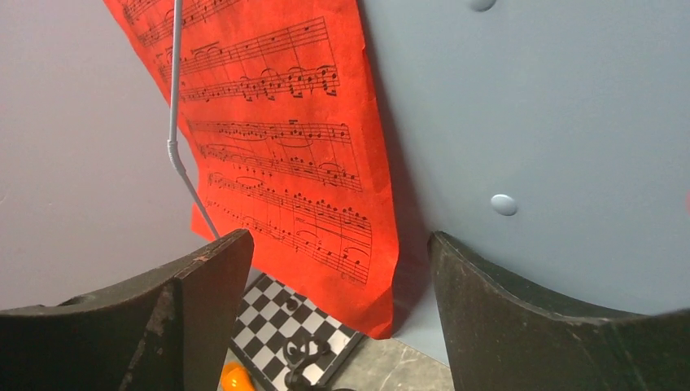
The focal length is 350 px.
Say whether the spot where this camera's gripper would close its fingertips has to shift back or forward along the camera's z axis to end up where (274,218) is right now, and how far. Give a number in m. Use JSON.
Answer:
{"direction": "forward", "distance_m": 0.057}

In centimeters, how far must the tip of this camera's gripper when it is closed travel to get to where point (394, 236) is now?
2.4

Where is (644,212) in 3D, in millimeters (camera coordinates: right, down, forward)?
(72, 4, 86)

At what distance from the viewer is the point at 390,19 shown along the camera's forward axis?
0.098 meters

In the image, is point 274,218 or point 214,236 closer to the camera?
point 274,218

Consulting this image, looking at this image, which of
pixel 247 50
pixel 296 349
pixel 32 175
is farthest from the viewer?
pixel 296 349

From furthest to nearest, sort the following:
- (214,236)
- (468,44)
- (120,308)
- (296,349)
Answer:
(296,349)
(214,236)
(468,44)
(120,308)

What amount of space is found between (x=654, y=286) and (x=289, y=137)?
139mm

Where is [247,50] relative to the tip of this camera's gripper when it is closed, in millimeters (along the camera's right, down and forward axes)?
(-39, -80, 2)

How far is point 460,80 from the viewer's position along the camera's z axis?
96 millimetres

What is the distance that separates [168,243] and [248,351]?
264 mm

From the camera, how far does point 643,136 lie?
3.02 inches

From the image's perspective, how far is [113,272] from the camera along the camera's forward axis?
605 mm

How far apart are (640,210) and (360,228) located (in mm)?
97

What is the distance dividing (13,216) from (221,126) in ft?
1.616

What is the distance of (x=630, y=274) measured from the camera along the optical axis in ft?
0.319

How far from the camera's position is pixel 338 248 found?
167 mm

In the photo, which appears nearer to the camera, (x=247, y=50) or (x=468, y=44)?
(x=468, y=44)

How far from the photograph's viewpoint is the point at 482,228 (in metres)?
0.121

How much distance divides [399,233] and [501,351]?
0.080 metres

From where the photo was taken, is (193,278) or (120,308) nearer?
(120,308)

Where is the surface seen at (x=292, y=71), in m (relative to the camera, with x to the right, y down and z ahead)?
(-0.023, -0.048, 0.138)

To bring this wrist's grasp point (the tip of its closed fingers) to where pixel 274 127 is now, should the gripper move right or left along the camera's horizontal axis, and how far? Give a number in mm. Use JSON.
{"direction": "left", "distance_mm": 30}

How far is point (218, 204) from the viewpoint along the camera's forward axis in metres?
0.260

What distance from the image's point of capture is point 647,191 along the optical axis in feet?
0.270

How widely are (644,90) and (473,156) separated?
1.70 inches

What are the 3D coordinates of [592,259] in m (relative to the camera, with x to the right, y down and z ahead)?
(0.070, 0.019, 0.102)
